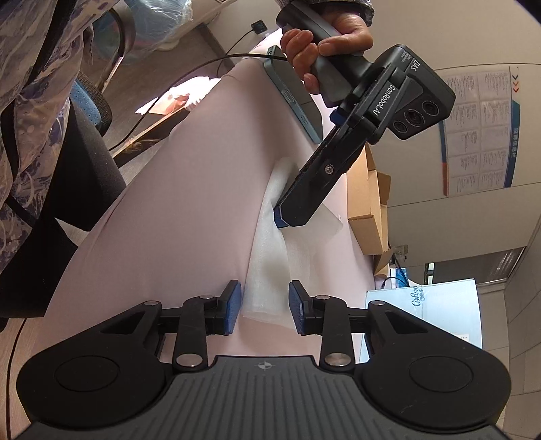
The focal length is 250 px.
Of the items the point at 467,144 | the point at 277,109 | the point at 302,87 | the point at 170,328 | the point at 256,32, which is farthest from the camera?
the point at 467,144

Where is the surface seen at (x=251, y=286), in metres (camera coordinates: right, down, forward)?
(-0.008, 0.042, 0.175)

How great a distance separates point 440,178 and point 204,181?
2224 millimetres

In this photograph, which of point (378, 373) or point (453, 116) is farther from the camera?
point (453, 116)

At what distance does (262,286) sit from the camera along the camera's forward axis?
0.181 meters

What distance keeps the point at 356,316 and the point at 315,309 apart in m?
0.017

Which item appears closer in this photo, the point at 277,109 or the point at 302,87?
the point at 277,109

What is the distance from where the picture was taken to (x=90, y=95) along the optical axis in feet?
1.035

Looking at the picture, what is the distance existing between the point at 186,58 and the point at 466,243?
3.190m

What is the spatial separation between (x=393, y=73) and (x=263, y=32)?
4.902 feet

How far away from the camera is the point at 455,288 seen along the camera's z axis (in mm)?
438

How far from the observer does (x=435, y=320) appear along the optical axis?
0.426 m

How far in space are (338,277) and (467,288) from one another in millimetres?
356

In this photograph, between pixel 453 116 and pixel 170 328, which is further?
pixel 453 116

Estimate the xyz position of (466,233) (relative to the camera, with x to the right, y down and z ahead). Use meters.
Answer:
(2.223, 0.066, 2.097)

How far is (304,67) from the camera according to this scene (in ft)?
0.614

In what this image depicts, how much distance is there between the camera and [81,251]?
96mm

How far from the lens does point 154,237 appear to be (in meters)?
0.121

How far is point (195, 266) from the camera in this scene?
14.0 centimetres

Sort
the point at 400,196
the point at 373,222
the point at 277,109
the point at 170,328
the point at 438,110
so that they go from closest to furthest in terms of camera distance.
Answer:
the point at 170,328 < the point at 438,110 < the point at 277,109 < the point at 373,222 < the point at 400,196

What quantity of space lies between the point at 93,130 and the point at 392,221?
254.7 centimetres

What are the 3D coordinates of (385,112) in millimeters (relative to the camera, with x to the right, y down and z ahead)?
(75, -69, 130)

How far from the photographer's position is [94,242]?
0.327ft
